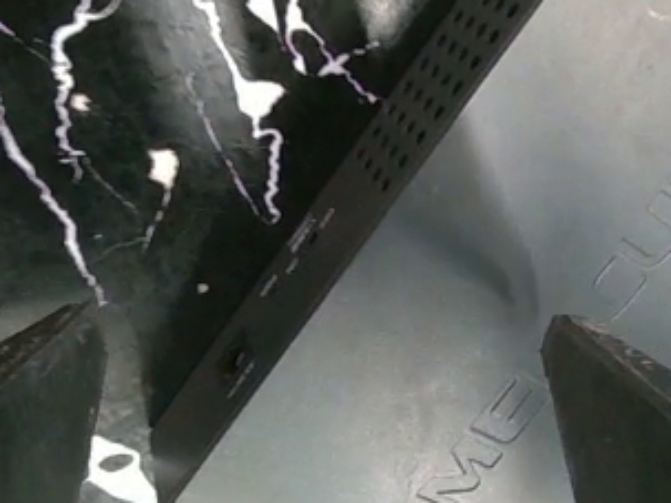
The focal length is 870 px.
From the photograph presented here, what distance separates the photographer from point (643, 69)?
0.141m

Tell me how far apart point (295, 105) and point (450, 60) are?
2.9cm

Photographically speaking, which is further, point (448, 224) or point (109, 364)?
point (109, 364)

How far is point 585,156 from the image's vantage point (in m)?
0.146

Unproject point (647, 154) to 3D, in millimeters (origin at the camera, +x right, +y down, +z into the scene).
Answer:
(54, -17, 149)

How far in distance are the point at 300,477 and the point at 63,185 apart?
6.8 centimetres

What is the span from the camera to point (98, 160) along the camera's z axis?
0.151 meters

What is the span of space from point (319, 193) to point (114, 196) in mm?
38

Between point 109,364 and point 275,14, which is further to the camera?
point 109,364

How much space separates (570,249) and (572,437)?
1.38 inches

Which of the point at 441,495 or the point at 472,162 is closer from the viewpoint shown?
the point at 472,162

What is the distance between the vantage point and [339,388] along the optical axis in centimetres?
15.4

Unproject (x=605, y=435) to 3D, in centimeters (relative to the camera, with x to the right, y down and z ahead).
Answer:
(3.7, 2.5, 11.9)

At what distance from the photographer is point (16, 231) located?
0.502 ft

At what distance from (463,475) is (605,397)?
5.9 centimetres

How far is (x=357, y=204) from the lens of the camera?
149 millimetres

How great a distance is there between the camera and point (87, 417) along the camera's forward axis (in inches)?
5.31

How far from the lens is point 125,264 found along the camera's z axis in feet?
0.529

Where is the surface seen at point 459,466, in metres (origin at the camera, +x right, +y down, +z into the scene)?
(0.024, 0.042, 0.170)

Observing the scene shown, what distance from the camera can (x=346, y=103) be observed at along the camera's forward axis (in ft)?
0.518
